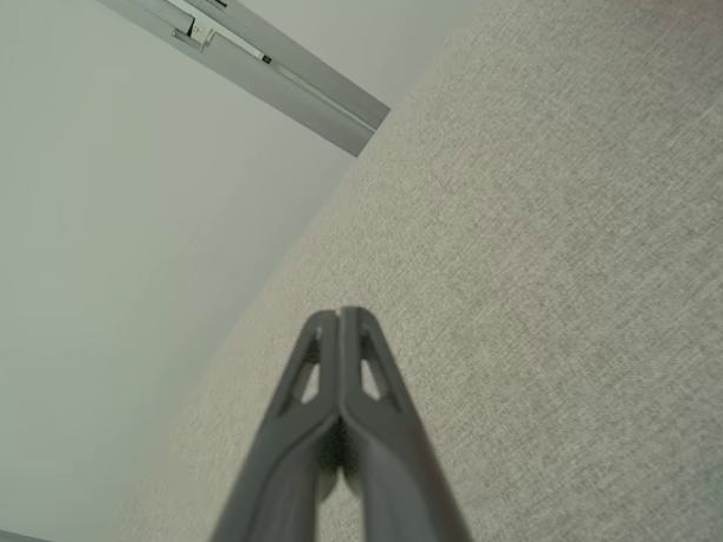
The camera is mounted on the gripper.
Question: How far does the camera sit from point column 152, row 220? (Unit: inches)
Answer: 29.1

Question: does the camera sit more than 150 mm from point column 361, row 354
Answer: no

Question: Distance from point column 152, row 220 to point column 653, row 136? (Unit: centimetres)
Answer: 65.3

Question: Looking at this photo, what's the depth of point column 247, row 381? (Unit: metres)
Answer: 0.383

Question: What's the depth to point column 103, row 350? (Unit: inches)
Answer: 33.0

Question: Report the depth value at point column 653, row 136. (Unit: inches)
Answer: 7.9

